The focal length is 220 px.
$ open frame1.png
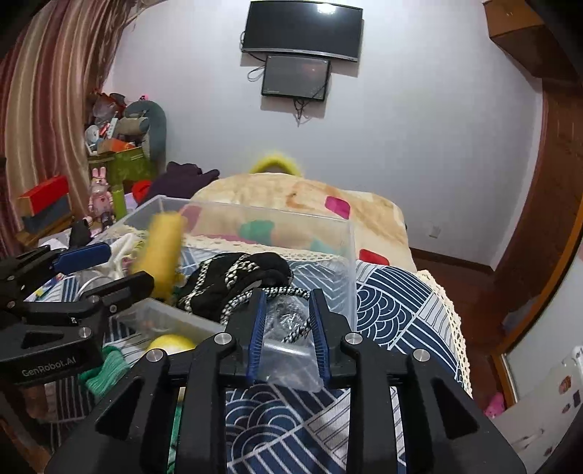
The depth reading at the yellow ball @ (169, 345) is 12 cm.
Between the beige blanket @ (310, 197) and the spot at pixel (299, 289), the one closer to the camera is the spot at pixel (299, 289).
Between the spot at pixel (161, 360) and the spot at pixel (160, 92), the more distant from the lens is the spot at pixel (160, 92).
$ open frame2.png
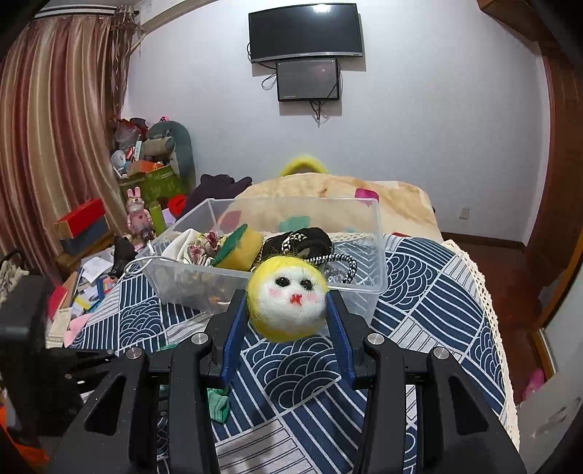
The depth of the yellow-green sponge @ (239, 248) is 22 cm.
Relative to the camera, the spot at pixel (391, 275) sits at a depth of 25 cm.
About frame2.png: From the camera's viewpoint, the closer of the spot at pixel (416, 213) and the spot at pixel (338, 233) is the spot at pixel (338, 233).
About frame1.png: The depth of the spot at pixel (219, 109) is 133 cm.
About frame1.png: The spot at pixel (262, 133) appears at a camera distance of 138 cm.
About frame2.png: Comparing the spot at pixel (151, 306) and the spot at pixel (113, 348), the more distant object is the spot at pixel (151, 306).
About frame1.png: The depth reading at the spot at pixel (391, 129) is 122 cm.
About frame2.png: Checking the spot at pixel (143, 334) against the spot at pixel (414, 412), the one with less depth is the spot at pixel (414, 412).
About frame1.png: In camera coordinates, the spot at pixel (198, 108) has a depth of 133 cm.
